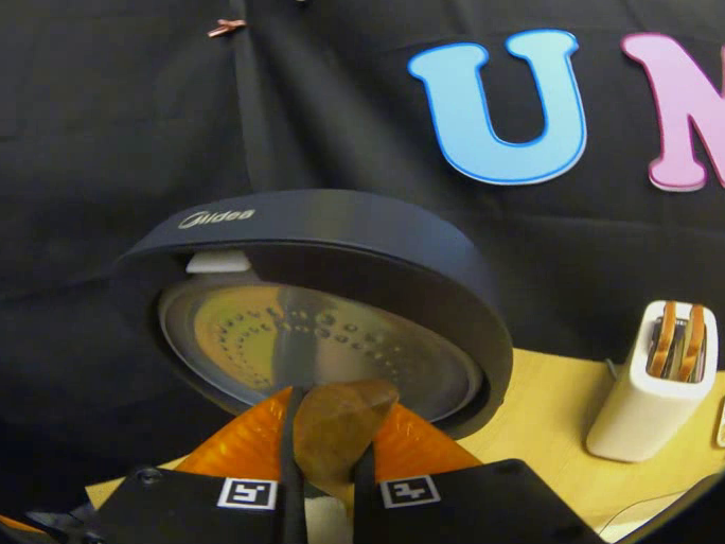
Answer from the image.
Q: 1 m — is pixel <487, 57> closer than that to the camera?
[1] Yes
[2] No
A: 1
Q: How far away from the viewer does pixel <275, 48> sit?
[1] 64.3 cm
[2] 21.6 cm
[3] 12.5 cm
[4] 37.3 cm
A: 1
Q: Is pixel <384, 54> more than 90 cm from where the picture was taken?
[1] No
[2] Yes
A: 1
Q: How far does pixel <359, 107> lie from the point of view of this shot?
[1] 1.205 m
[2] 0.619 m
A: 2
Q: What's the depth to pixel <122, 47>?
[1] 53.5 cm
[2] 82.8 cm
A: 1
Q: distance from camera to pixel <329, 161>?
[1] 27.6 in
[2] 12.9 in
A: 1
